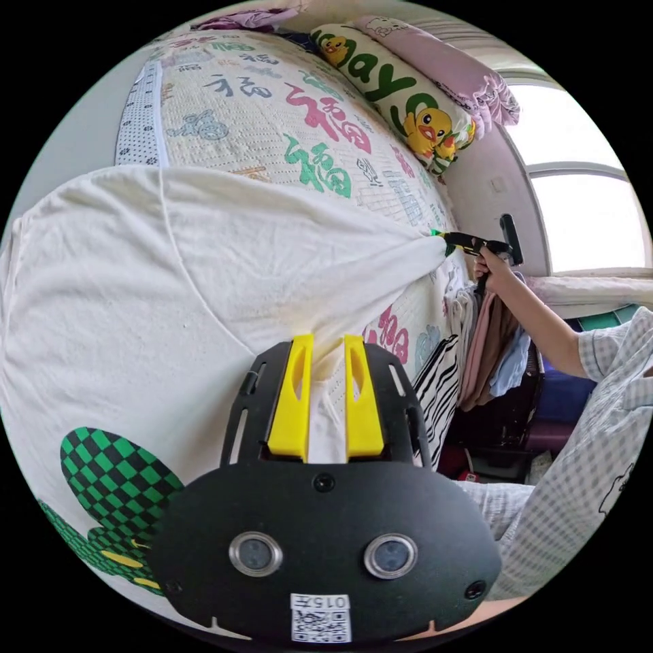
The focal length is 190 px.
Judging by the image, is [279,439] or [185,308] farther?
[185,308]

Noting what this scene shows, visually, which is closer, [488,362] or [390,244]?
[390,244]

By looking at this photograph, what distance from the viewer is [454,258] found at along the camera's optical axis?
605 millimetres

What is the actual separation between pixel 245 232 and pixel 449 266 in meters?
0.608

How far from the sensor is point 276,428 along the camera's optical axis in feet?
0.223

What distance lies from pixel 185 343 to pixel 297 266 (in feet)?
0.367

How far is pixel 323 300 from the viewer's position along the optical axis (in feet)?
0.618

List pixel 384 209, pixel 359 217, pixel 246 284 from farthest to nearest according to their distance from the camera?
1. pixel 384 209
2. pixel 359 217
3. pixel 246 284

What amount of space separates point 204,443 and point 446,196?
4.368 feet

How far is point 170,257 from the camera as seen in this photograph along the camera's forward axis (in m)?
0.097

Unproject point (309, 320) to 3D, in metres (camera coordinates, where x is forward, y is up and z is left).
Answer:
(0.180, 0.012, 0.020)

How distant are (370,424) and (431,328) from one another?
1.196ft

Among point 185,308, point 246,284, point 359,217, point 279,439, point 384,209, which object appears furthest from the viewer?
point 384,209

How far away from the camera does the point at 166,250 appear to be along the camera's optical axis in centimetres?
9.5

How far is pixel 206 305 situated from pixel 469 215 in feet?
4.528

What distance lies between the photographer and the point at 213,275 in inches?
4.69

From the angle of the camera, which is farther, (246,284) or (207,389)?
(246,284)

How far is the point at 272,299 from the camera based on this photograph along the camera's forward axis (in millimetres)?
148

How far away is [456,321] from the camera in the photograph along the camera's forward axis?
0.454 m

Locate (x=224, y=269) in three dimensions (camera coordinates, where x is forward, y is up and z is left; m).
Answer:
(0.124, 0.048, 0.078)

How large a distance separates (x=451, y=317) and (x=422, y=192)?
41.9 centimetres

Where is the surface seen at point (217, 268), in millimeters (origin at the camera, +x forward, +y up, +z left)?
(121, 48, 82)

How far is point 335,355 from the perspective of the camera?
7.61 inches
